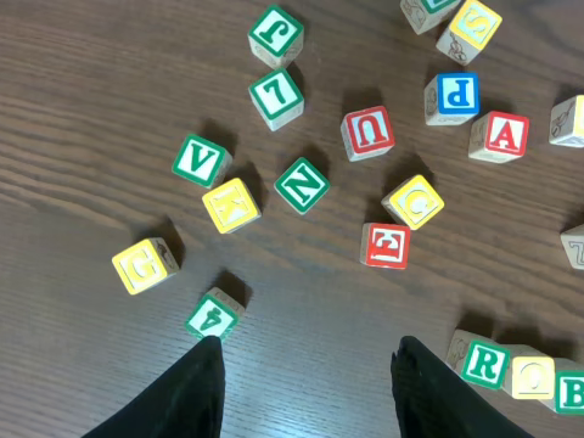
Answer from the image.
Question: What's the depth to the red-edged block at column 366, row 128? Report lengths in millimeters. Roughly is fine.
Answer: 280

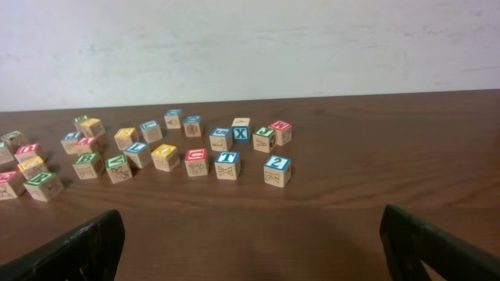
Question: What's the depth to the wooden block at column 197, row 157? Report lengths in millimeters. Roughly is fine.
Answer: 377

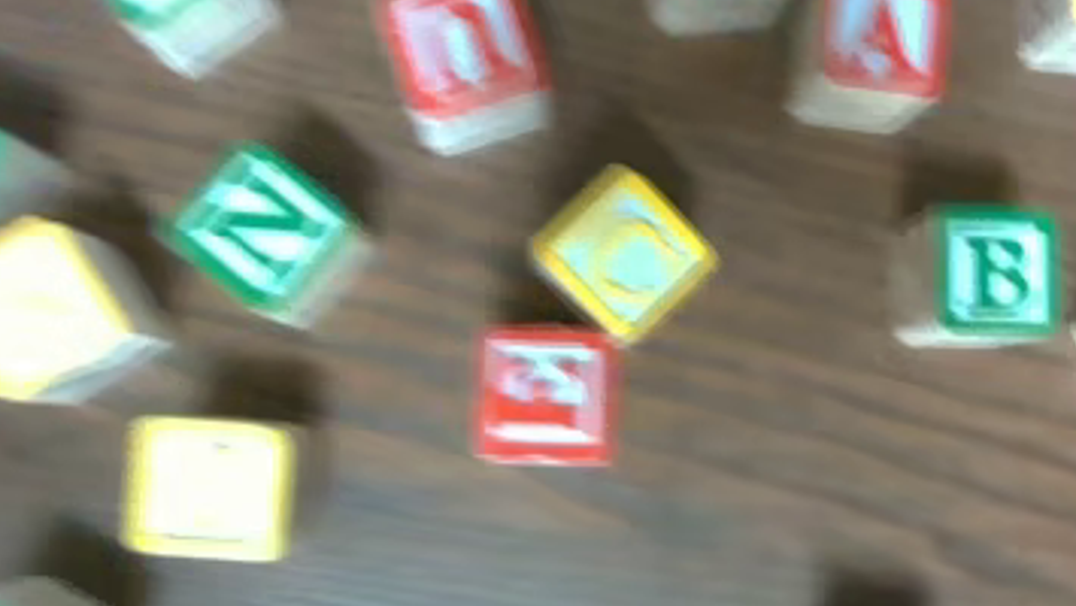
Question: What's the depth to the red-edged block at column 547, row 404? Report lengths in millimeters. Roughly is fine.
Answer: 223

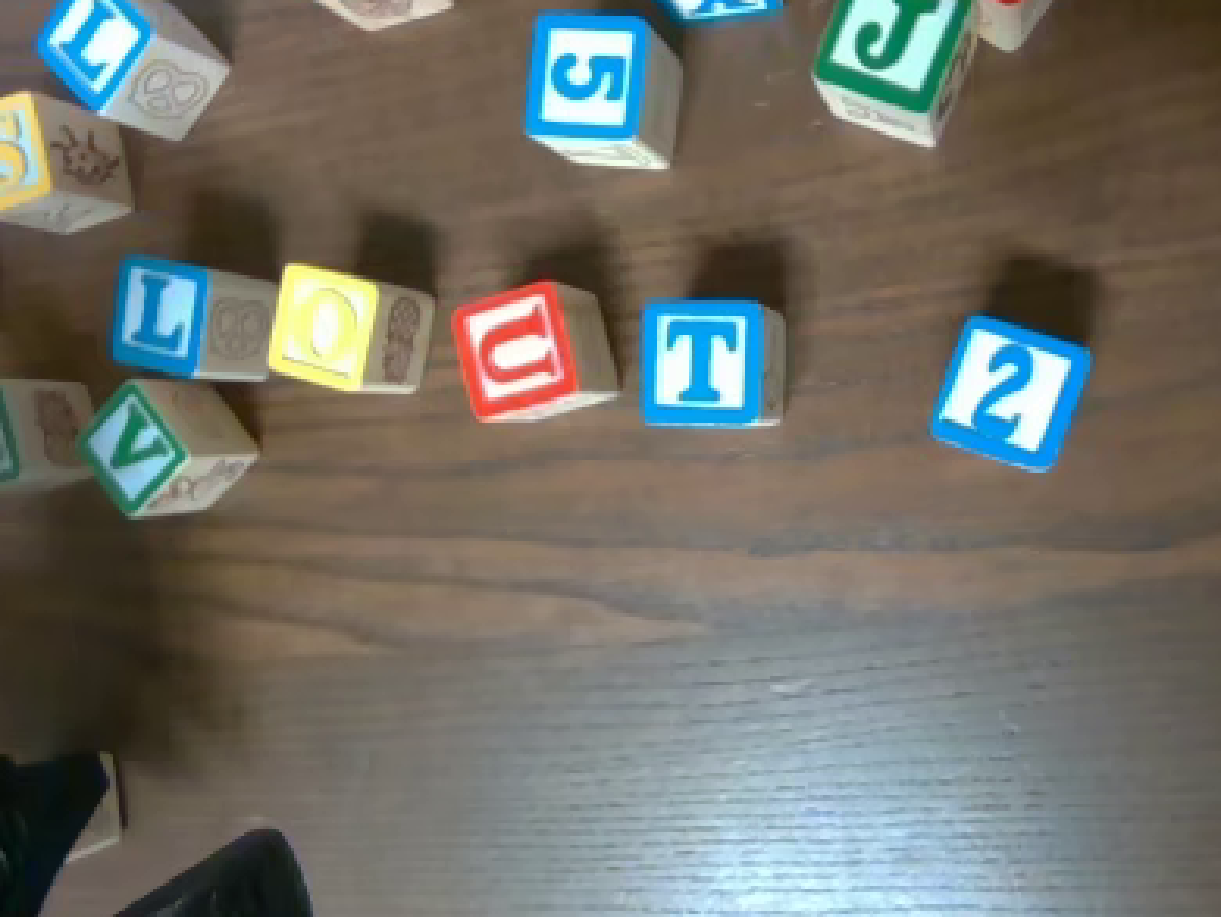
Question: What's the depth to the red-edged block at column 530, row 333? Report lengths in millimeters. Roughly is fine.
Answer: 259

